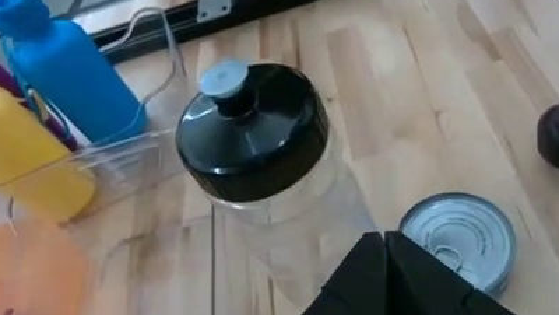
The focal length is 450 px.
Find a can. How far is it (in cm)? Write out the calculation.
Position in the image: (456, 223)
Endpoints: (423, 200), (512, 267)
Apparent span = √((512 - 423)² + (267 - 200)²) = 111 px
Physical span ≈ 8.1 cm
Distance from the camera = focal length × physical span / apparent span = 450 × 8.1 / 111 = 32.8 cm
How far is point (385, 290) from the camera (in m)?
0.07
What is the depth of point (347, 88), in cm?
50.1
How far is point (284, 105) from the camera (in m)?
0.19
